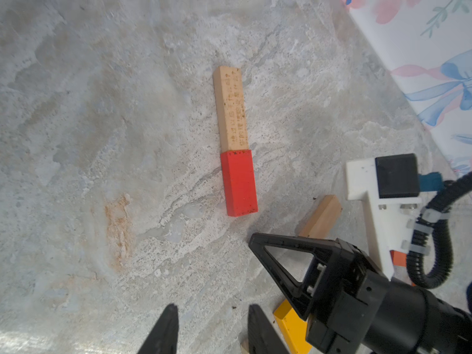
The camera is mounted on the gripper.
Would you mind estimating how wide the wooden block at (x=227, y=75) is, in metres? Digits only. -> 0.027
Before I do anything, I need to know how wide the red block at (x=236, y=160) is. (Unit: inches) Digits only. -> 1.2
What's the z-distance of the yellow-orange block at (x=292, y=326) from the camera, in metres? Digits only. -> 0.234
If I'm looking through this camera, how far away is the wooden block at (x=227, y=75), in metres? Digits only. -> 0.199
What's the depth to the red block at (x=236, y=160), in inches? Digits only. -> 7.9
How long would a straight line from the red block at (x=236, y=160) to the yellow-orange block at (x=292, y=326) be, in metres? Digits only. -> 0.182
